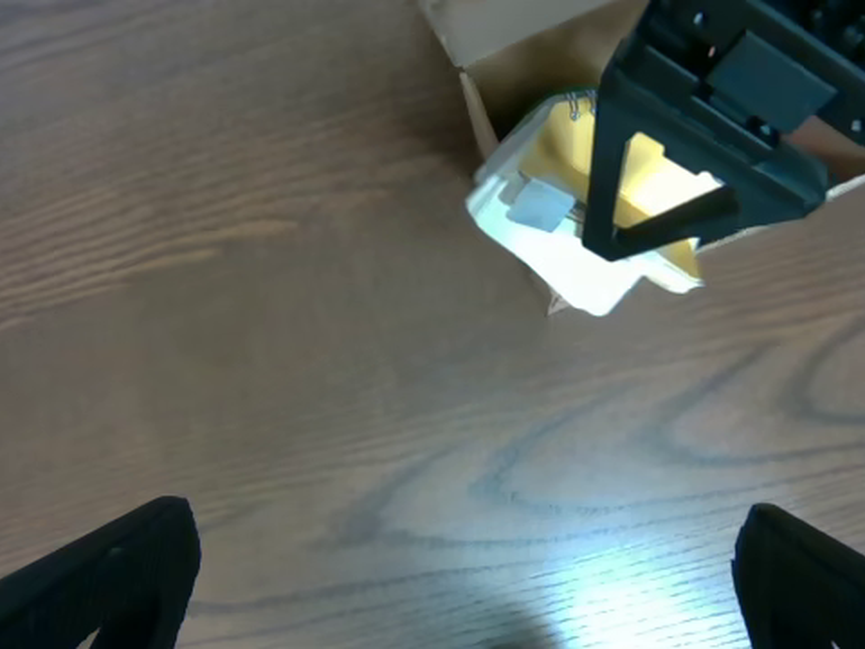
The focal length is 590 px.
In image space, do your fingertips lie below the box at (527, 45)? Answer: yes
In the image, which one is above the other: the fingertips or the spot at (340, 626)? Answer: the fingertips
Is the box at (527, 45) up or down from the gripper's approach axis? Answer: up
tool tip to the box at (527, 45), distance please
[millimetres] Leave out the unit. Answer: 298
